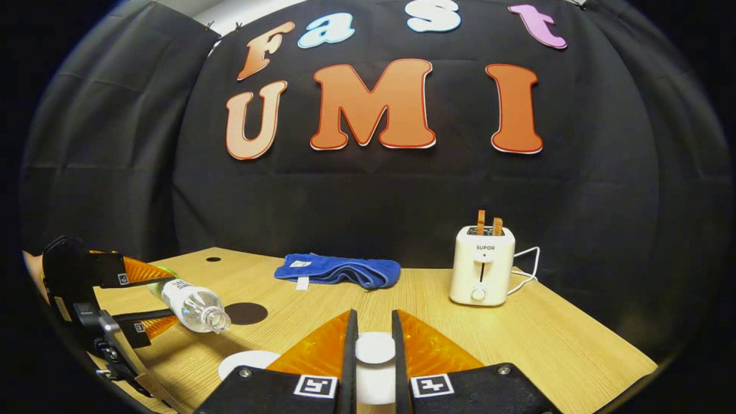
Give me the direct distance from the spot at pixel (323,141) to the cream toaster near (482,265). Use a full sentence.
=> The distance separating the spot at pixel (323,141) and the cream toaster near (482,265) is roughly 55 centimetres.
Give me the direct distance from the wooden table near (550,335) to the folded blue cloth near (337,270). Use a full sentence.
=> The distance separating the wooden table near (550,335) and the folded blue cloth near (337,270) is roughly 50 centimetres.
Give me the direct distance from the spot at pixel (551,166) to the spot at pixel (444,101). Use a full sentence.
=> The distance separating the spot at pixel (551,166) and the spot at pixel (444,101) is roughly 34 centimetres.
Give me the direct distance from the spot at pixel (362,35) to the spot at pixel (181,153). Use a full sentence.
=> The distance separating the spot at pixel (362,35) and the spot at pixel (181,153) is roughly 95 centimetres.
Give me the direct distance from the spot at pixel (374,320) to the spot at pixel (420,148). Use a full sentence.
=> The distance separating the spot at pixel (374,320) and the spot at pixel (420,148) is roughly 47 centimetres.
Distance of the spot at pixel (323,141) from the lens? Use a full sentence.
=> The spot at pixel (323,141) appears at a camera distance of 67 centimetres.
